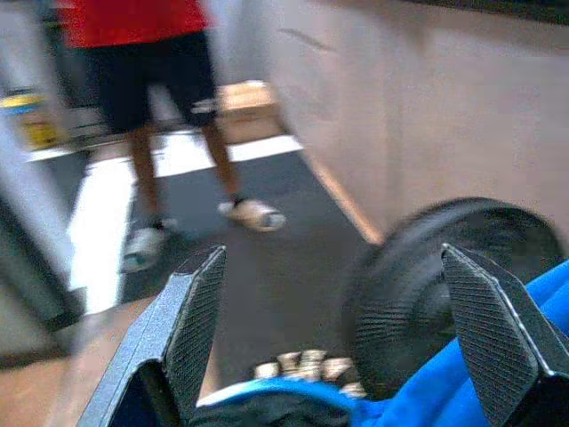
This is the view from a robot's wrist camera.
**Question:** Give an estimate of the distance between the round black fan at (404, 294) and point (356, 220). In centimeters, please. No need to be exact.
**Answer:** It comes to 83cm.

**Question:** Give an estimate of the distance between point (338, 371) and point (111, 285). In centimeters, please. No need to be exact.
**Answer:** It comes to 74cm.

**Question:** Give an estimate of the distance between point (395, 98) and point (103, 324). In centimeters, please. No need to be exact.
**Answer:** It comes to 99cm.

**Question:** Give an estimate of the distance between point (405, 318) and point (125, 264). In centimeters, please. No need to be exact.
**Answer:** It comes to 99cm.

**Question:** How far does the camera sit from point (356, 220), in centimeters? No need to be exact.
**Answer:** Depth: 128cm.

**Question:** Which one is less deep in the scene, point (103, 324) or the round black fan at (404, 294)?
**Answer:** The round black fan at (404, 294) is the nearer one.

